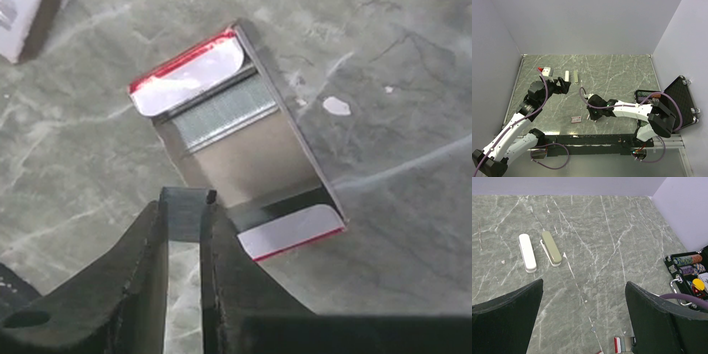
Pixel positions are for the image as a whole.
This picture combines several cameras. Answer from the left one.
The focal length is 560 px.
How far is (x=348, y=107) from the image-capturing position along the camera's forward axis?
6.52 inches

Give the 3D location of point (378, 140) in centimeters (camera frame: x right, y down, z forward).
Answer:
(4.2, -1.1, 16.8)

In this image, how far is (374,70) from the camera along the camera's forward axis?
0.160 meters

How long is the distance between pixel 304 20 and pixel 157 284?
0.086m

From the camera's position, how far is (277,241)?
17.8 cm

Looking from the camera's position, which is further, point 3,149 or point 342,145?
point 3,149

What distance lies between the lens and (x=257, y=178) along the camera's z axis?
0.181 metres

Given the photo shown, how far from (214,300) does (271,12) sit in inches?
3.91

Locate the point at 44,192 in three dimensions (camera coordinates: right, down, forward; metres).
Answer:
(-0.069, 0.005, 0.201)

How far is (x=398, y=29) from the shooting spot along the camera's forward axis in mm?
153

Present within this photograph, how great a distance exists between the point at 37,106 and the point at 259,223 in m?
0.084

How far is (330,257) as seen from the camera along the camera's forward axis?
189mm

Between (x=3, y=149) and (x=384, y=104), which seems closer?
(x=384, y=104)

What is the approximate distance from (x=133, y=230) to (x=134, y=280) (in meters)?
0.028

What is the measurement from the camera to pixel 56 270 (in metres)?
0.215

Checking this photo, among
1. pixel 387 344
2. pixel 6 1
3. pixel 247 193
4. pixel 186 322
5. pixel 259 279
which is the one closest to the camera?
pixel 387 344

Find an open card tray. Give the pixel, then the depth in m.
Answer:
(274, 161), 0.177 m

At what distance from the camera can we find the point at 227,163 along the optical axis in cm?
18.0
